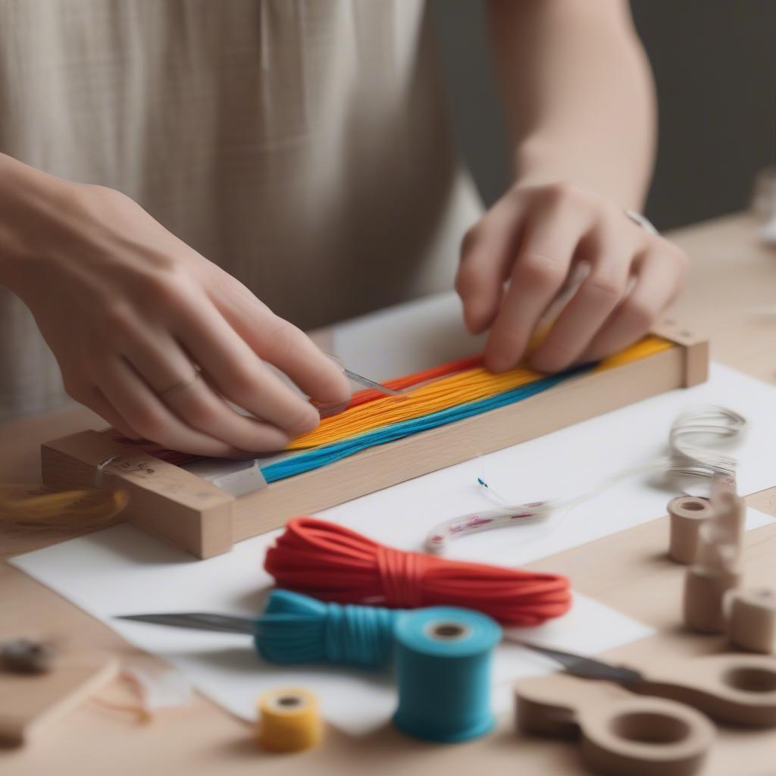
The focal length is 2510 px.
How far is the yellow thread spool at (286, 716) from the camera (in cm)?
76.2
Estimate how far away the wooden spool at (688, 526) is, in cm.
86.3
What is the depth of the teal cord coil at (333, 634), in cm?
79.7
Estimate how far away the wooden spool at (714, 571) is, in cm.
81.8
